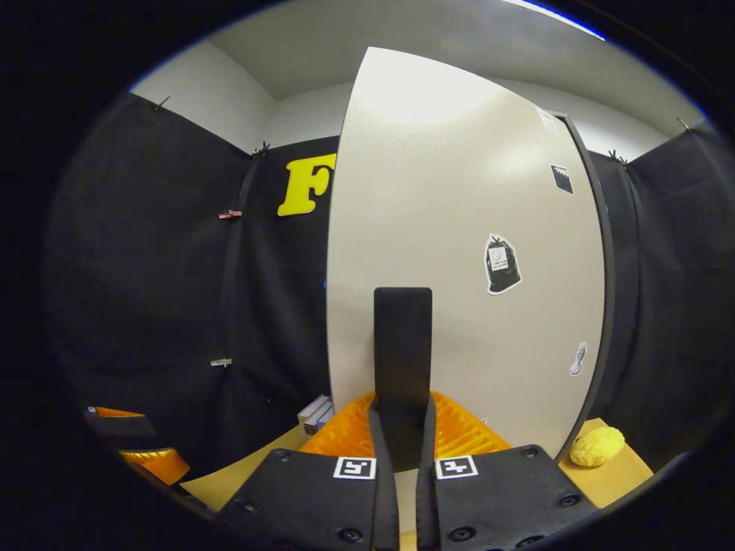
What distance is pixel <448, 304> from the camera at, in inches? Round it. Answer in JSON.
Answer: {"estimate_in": 7}
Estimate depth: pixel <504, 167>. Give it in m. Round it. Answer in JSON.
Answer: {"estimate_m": 0.20}
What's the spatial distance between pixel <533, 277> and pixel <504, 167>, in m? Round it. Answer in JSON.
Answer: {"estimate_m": 0.13}
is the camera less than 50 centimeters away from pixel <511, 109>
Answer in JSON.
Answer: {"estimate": true}
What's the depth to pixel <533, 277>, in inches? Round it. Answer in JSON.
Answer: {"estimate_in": 8}
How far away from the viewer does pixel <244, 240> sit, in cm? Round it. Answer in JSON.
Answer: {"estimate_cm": 103}
